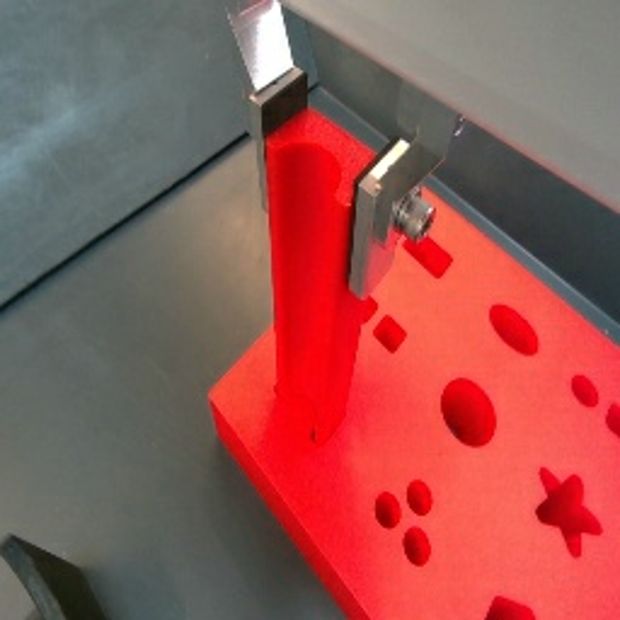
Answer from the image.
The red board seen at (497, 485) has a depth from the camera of nine inches.
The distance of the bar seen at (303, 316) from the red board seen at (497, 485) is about six inches.
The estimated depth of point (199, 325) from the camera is twelve inches.
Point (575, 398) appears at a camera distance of ten inches.
